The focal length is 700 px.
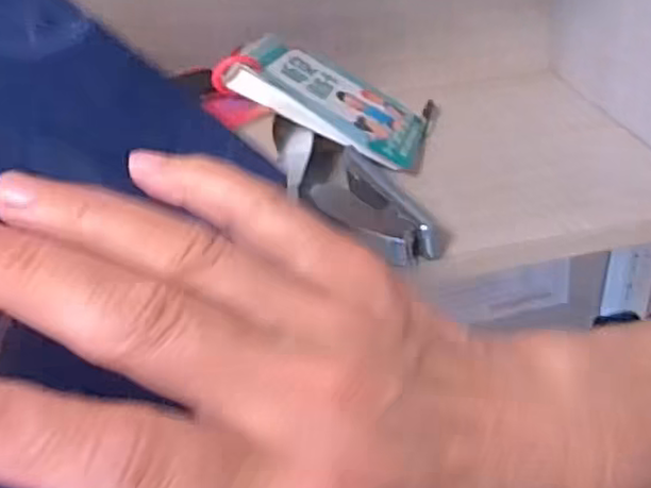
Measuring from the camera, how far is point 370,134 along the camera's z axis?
506 mm

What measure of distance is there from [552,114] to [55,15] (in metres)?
0.464

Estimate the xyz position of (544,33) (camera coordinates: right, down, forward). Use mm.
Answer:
(204, -195, 652)

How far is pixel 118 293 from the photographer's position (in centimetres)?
14.9

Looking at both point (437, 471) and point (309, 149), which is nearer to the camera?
point (437, 471)

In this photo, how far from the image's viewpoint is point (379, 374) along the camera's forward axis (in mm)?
160

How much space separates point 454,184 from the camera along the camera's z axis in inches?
19.85

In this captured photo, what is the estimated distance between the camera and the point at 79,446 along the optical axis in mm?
132

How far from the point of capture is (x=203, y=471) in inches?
5.38

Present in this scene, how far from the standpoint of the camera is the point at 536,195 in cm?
47.6

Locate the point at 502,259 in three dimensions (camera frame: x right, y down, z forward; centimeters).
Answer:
(11.2, 1.0, 43.6)

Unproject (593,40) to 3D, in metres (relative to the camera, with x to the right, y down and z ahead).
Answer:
(0.223, -0.168, 0.579)

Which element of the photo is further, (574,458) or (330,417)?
(574,458)

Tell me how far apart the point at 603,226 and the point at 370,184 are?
150 millimetres

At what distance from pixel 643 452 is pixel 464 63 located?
52.0 cm

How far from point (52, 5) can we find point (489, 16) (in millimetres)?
497

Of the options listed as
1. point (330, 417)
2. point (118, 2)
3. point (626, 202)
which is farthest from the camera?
point (118, 2)

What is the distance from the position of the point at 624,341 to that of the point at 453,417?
67 millimetres

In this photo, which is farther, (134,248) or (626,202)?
(626,202)

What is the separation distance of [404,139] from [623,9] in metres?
0.191

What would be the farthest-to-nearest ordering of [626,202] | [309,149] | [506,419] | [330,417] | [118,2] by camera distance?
1. [118,2]
2. [309,149]
3. [626,202]
4. [506,419]
5. [330,417]

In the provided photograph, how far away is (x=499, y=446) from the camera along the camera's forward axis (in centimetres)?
17.0

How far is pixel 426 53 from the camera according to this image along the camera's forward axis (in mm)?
644
